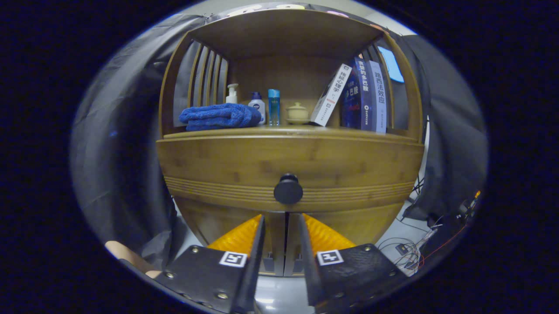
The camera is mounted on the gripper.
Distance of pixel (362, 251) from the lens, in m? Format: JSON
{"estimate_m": 0.060}

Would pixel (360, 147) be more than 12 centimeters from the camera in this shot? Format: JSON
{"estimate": true}

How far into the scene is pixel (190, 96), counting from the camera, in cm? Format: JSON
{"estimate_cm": 28.2}

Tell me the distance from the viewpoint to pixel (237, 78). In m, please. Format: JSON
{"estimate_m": 0.482}

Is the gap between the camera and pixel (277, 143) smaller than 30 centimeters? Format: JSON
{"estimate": true}

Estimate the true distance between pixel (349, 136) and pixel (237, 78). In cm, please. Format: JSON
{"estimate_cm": 54.7}

